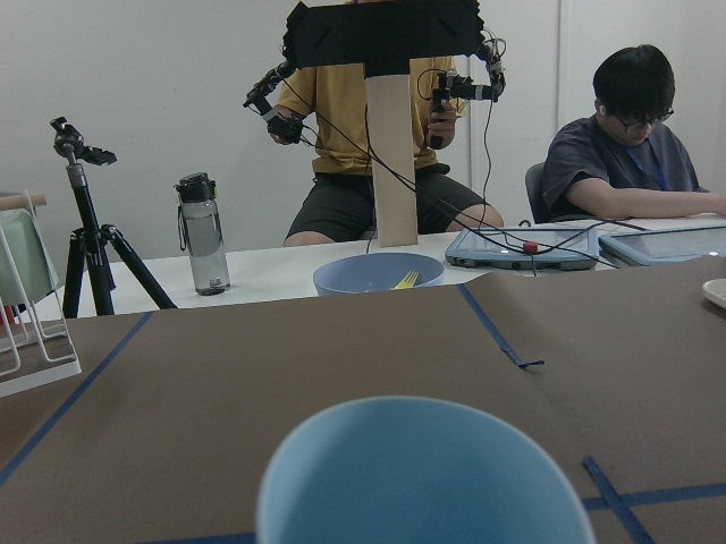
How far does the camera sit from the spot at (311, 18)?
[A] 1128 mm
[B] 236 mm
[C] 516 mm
[A]
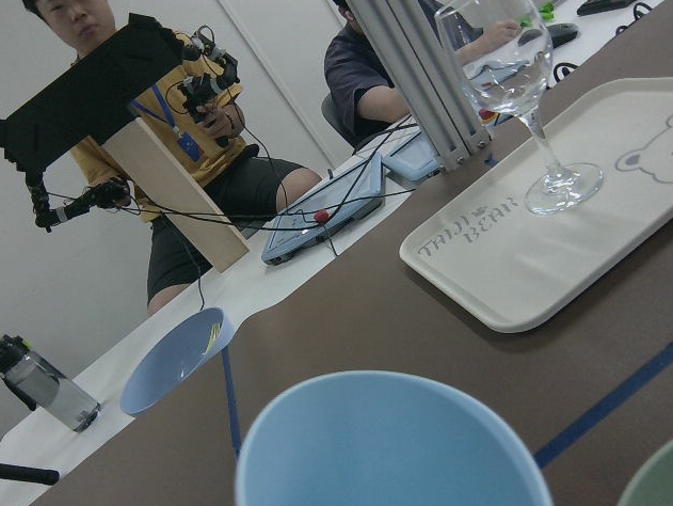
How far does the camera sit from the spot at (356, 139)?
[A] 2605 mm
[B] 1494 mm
[B]
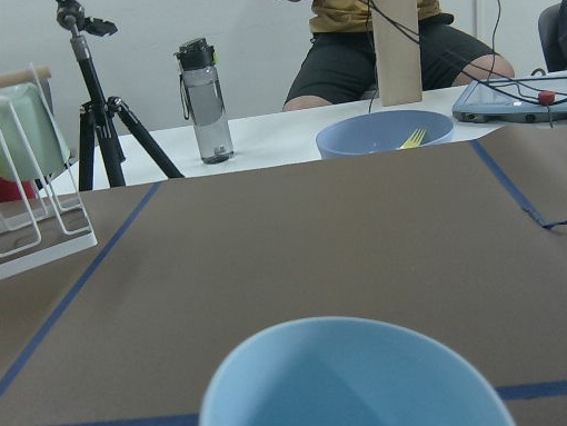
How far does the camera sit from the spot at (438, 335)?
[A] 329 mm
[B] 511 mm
[A]
